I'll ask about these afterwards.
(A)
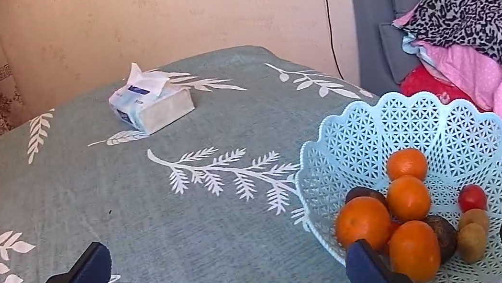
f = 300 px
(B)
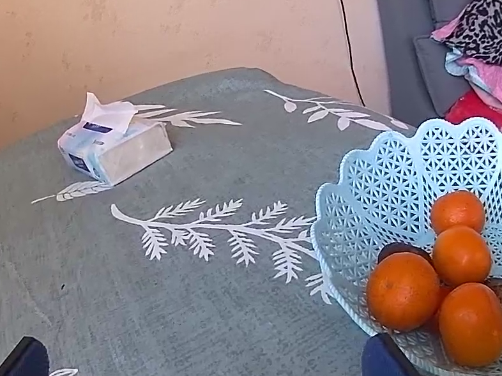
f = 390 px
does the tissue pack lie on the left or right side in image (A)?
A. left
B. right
A.
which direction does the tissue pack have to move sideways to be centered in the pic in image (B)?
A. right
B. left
A.
